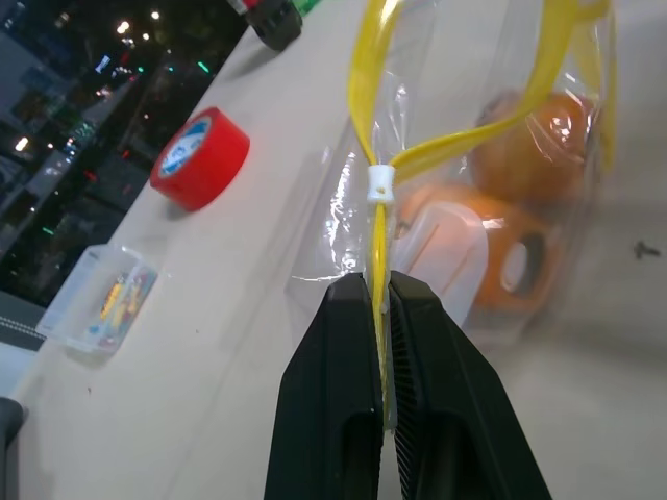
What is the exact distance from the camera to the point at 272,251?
11.72 inches

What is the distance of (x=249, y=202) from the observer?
0.364 metres

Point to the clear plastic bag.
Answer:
(449, 156)

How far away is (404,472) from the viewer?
7.1 centimetres

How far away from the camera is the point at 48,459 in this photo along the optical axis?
0.349 metres

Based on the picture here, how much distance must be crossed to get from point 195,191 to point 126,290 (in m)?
0.114

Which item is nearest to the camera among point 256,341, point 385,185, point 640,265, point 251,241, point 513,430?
point 513,430

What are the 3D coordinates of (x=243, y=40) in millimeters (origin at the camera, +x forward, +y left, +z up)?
(675, 149, 364)

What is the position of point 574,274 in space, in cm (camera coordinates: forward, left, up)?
(15.7, -9.3, -0.6)

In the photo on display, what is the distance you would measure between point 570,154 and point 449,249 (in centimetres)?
7.4

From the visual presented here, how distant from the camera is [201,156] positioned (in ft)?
1.284

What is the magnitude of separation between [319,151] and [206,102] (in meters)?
0.366

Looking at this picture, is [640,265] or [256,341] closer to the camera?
[640,265]

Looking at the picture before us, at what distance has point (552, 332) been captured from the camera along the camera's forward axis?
0.497 ft

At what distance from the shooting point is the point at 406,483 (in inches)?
2.83

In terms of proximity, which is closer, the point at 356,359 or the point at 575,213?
the point at 356,359

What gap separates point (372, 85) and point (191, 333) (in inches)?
10.03

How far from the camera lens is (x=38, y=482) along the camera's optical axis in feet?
1.111
